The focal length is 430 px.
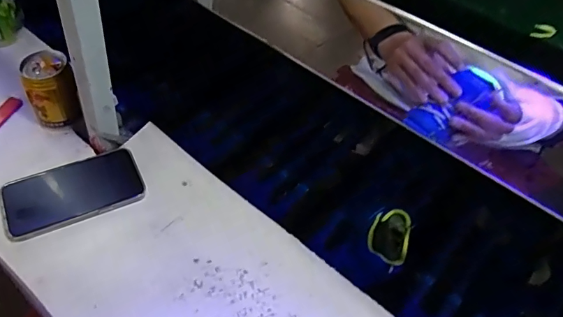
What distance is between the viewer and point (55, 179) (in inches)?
19.78

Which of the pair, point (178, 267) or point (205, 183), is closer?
point (178, 267)

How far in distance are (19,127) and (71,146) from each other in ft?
0.297

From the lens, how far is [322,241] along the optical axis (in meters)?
0.614

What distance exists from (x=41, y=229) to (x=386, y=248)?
1.364 ft

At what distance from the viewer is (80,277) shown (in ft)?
1.436

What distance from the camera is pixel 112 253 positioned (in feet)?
1.522

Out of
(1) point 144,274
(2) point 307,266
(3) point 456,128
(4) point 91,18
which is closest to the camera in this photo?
(4) point 91,18

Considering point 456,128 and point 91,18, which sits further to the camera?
point 456,128

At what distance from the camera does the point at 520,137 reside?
0.586 meters

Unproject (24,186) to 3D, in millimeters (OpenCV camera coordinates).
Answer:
(-316, 35, 487)

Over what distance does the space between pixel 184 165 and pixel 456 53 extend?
1.197 feet

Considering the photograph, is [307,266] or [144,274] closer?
[144,274]

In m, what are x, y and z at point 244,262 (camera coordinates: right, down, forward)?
(-0.045, 0.120, 0.497)

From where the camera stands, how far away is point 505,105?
549 millimetres

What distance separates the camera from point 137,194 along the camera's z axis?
1.669 ft

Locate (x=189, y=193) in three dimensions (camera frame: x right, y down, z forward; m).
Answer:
(-0.120, 0.045, 0.541)

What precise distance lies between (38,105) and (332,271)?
42.2 cm

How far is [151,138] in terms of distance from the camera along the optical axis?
56.7 centimetres

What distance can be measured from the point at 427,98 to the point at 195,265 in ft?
1.185

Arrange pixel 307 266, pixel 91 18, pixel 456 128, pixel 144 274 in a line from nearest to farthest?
1. pixel 91 18
2. pixel 144 274
3. pixel 307 266
4. pixel 456 128

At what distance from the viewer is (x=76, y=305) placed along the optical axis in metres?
0.420

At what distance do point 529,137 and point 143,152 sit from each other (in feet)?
1.635
